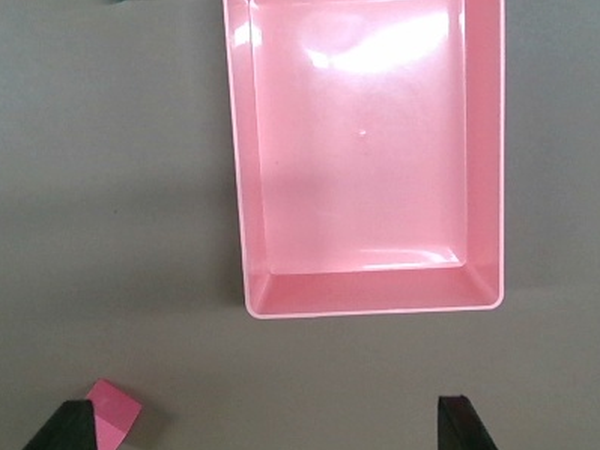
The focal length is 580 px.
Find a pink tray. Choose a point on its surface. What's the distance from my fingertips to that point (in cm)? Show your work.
Where the fingertips would meet: pixel (267, 405), depth: about 16.4 cm
Pink tray: pixel (367, 59), depth: about 60.1 cm
Forward = object depth - fingertip depth = 60.1 - 16.4 = 43.7 cm
Right of the fingertips: about 7.5 cm
Down from the fingertips: about -19.8 cm
Total distance = sqrt(forward^2 + right^2 + down^2) = sqrt(43.7^2 + 7.5^2 + (-19.8)^2) = 48.6 cm
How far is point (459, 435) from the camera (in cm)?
12.7
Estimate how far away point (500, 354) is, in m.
0.656
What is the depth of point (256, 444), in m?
0.688
